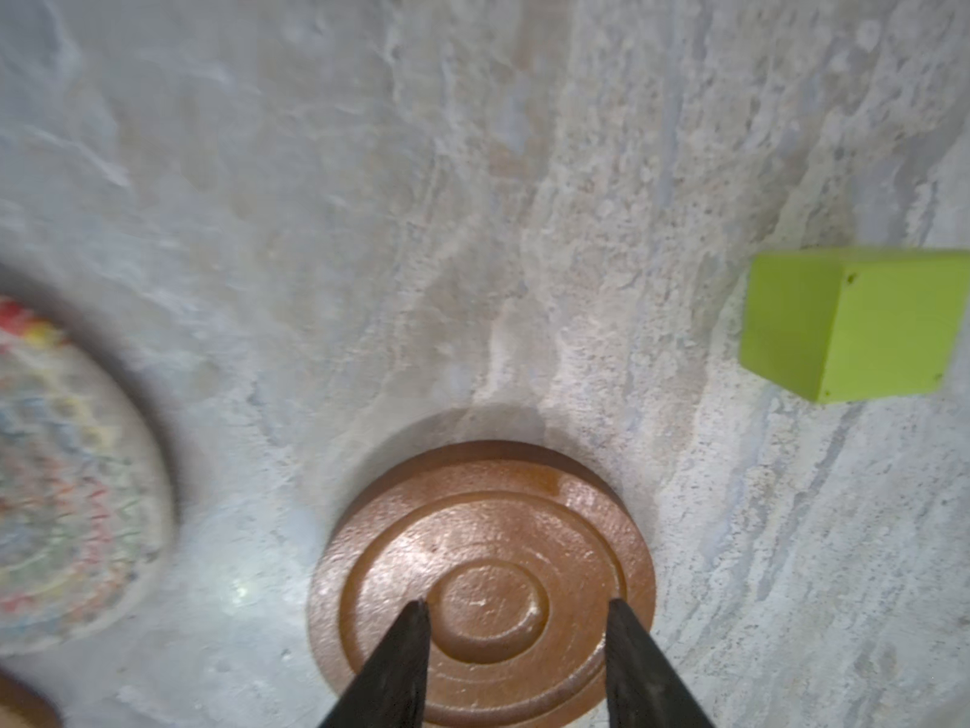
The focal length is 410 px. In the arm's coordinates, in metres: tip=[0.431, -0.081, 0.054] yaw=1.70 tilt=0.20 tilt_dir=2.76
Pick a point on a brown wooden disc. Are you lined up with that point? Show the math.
Brown wooden disc: pixel (490, 529)
Going straight down, the gripper lands at: (504, 542)
Offset right in the image ≈ -0.004 m
Offset up in the image ≈ 0.005 m
Image right, in the arm's axes = (cos(yaw), sin(yaw)) = (cos(1.70), sin(1.70)) = (-0.129, 0.992)
Image up, in the arm's axes = (-sin(yaw), cos(yaw)) = (-0.992, -0.129)
Move = offset right × image right + offset up × image up = -0.004 × (-0.129, 0.992) + 0.005 × (-0.992, -0.129) = (-0.004, -0.005) m
New position = tip + move = (0.431, -0.081) + (-0.004, -0.005) = (0.427, -0.086) m
Length of the move = √((-0.004)² + (-0.005)²) = 0.006 m
Lined up (within 0.02 m)? 0.006 < 0.02, so yes
